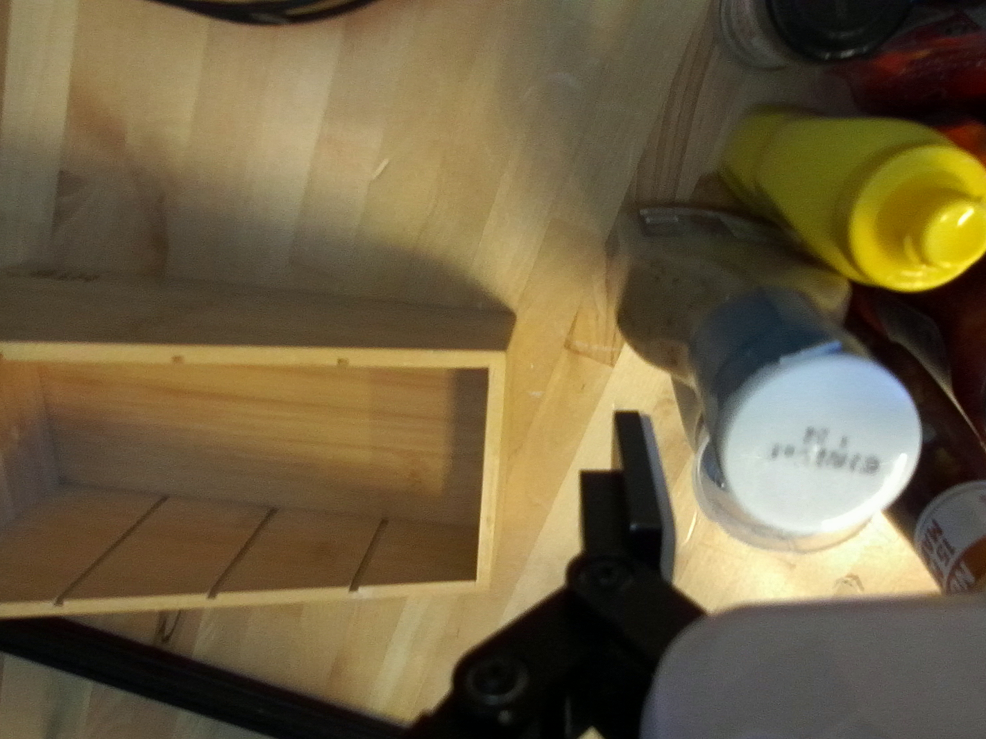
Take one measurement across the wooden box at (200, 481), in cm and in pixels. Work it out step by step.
Real size ≈ 15.0 cm
Edge pixels: (200, 284), (200, 606)
Apparent size = 606 − 284 = 322 px
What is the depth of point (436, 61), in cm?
32.0
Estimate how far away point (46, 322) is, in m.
0.29
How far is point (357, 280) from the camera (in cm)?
35.9
